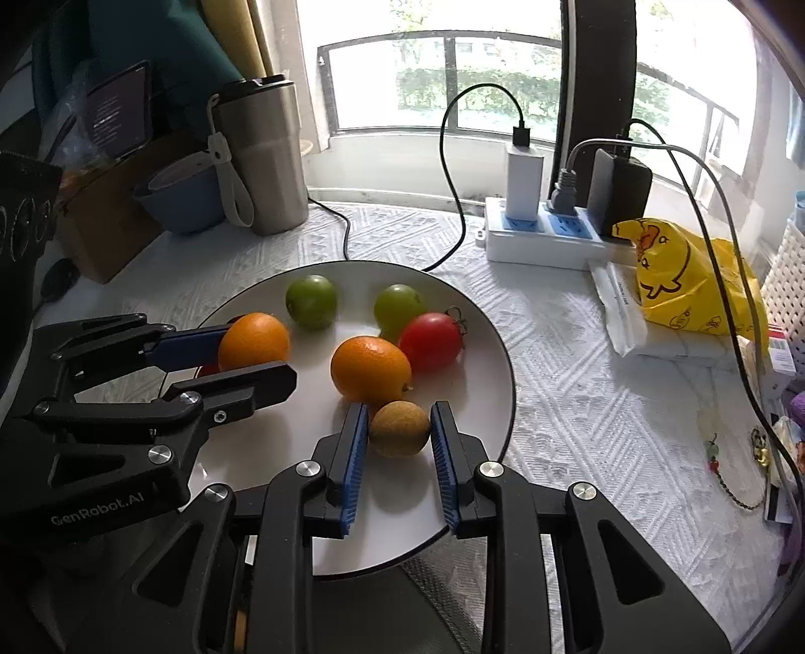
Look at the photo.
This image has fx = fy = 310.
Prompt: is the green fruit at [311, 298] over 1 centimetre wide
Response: Yes

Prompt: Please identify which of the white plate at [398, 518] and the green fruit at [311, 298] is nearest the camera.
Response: The white plate

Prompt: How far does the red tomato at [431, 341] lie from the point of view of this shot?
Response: 13.8 centimetres

